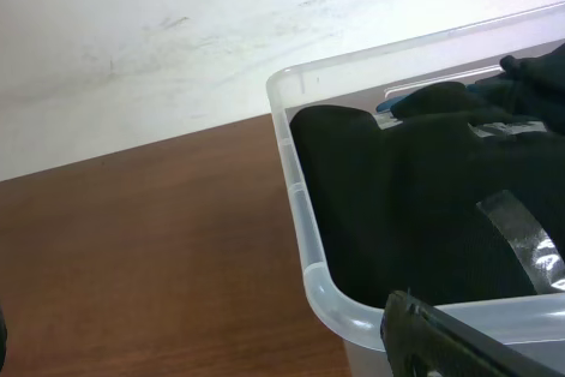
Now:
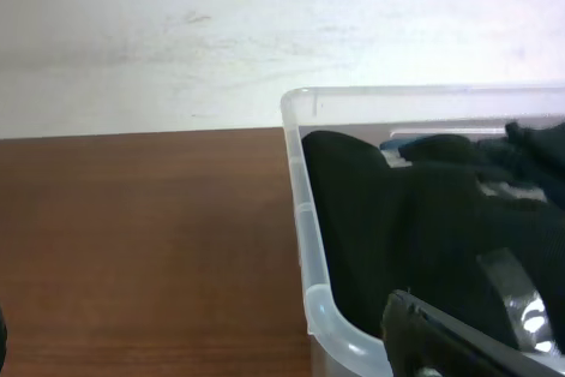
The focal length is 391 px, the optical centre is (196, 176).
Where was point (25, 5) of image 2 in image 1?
[9, 45]
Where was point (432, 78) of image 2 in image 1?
[424, 29]
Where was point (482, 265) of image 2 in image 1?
[483, 212]
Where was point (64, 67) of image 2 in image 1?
[58, 97]
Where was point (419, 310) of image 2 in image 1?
on the gripper
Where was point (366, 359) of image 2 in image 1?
[373, 332]
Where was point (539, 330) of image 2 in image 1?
[552, 268]
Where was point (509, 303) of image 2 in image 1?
[515, 244]
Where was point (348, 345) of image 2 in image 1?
[353, 321]
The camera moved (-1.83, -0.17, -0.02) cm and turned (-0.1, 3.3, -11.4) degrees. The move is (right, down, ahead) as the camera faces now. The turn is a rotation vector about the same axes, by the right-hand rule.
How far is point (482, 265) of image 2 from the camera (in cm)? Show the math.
Same point in image 1: (483, 212)
Lens distortion: small
With the camera's turn undone = (483, 212) rotated by (0.1, -3.3, 11.4) degrees = (438, 262)
Parallax in x = 438 − 482 = -44 px
Pixels from centre = 438 − 196 = 242 px
Depth = (focal length × move right − pixels from centre × move ahead) / parallax = (391 × (-1.83) − 242 × (-0.02)) / (-44) = (-715.53 − (-4.84)) / (-44) = -710.69 / (-44) = 16.2 cm
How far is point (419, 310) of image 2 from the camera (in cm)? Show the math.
Same point in image 1: it moves with the camera, so can't triangulate
Depth by eye ≈ 8.1 cm
